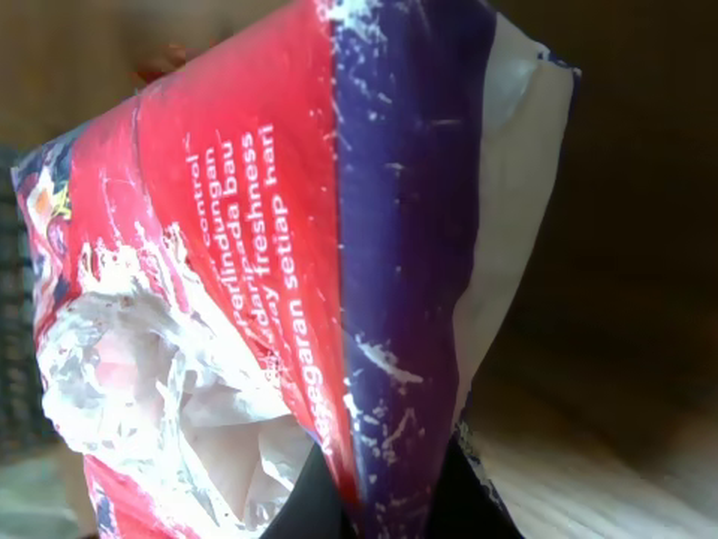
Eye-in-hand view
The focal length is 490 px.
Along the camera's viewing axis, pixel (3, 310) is 49.8 cm out.
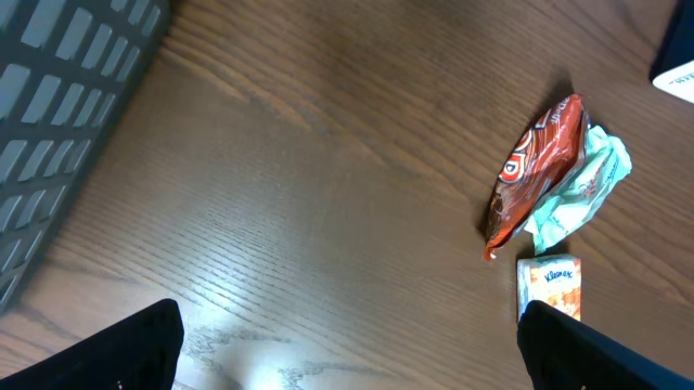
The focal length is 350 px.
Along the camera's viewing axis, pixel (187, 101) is 29.7 cm out.
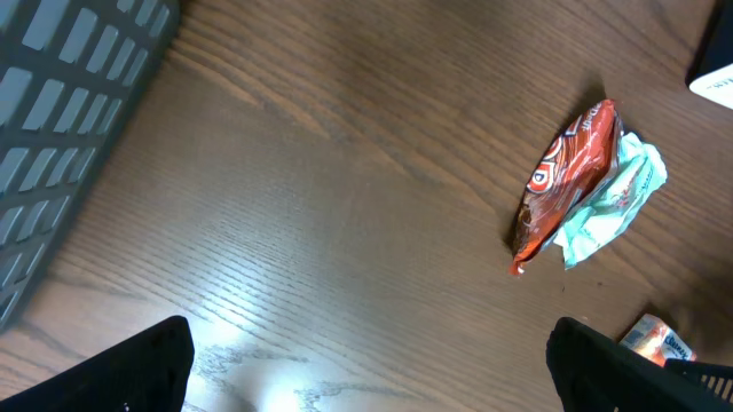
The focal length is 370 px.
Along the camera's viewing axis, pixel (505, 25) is 32.0 cm out.
